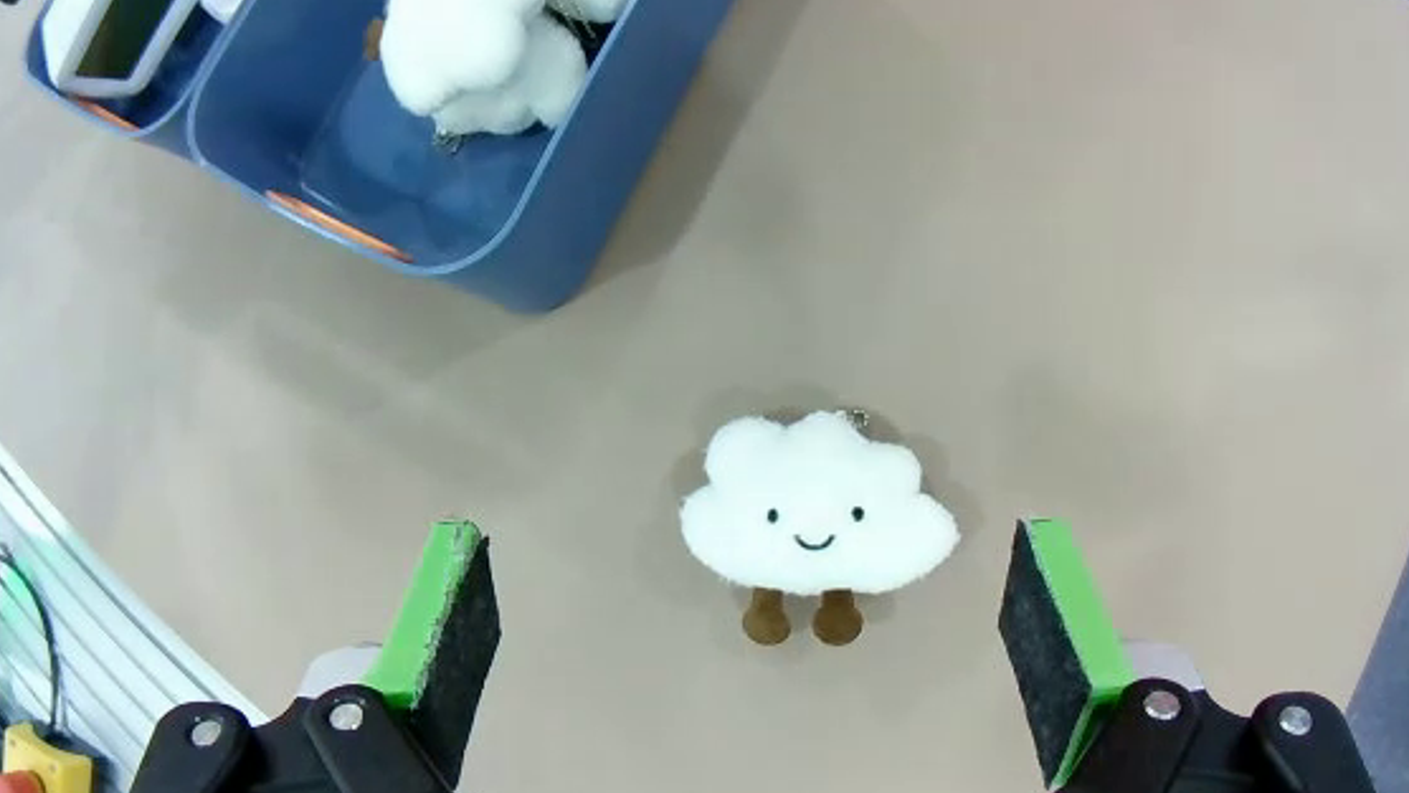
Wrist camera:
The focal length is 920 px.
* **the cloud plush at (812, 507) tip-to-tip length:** 9.7cm
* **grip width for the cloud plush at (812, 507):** 6.8cm
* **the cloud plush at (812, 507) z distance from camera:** 33.2cm
